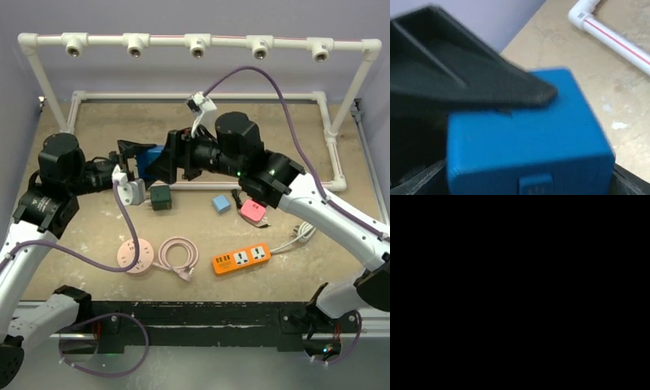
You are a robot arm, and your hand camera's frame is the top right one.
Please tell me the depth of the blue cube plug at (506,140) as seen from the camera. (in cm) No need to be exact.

approx. 11 centimetres

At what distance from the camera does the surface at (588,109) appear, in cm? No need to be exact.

approx. 12 centimetres

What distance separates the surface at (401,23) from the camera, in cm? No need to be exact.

approx. 15 centimetres

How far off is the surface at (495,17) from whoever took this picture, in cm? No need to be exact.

approx. 68 centimetres

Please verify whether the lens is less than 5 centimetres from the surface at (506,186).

no

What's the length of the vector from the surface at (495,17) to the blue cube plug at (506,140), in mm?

approx. 600 millimetres

